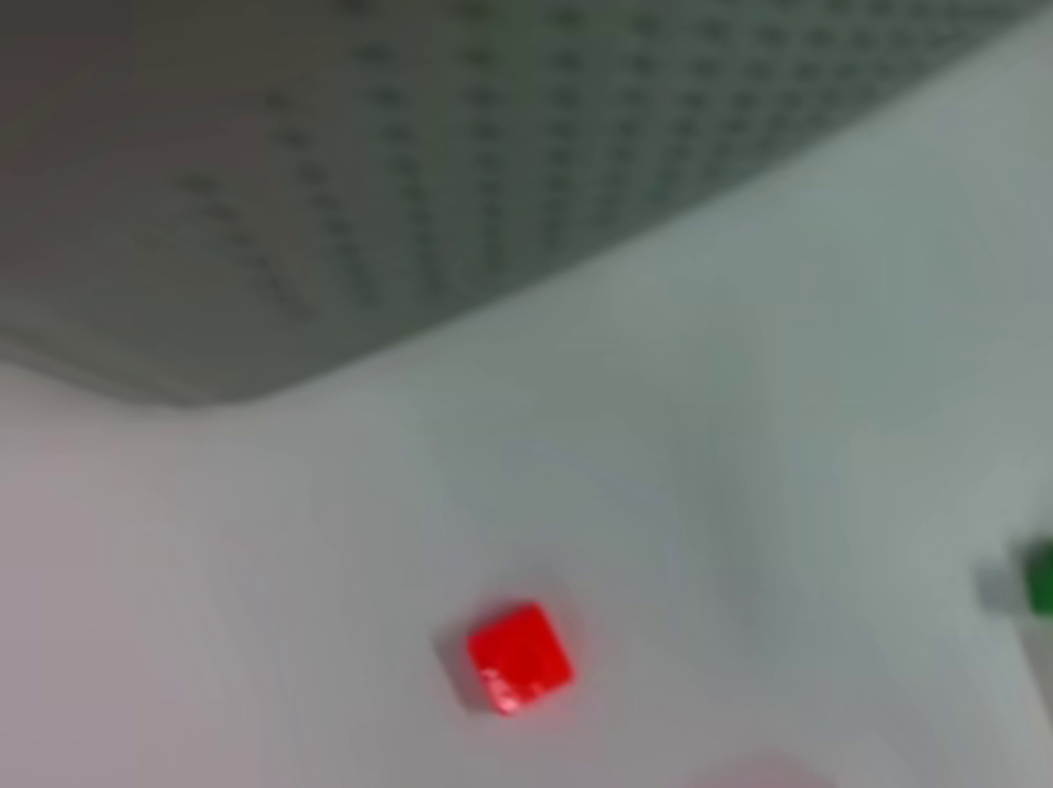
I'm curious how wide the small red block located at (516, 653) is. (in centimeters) About 1.5 centimeters across.
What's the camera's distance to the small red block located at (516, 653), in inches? 9.0 inches or so.
